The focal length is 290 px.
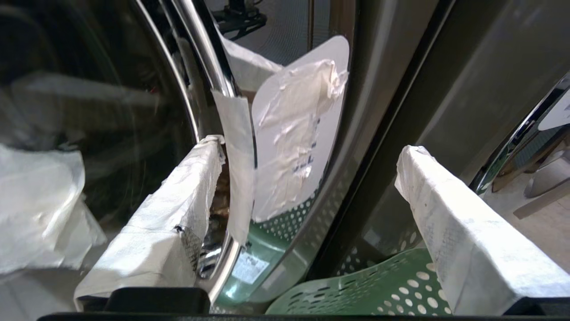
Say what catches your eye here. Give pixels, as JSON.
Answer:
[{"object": "crumpled white label", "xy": [294, 134]}]

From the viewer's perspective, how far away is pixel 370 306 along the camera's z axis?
50.0cm

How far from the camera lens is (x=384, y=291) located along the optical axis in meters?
0.465

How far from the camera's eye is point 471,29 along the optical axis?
6.81 inches

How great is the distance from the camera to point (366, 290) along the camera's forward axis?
1.535 ft
